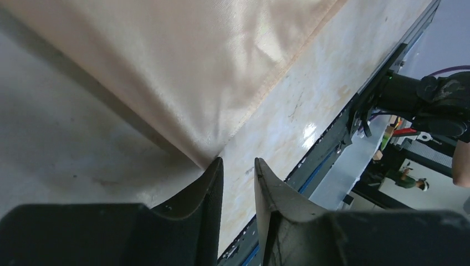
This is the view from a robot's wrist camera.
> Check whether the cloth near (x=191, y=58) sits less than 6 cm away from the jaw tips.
no
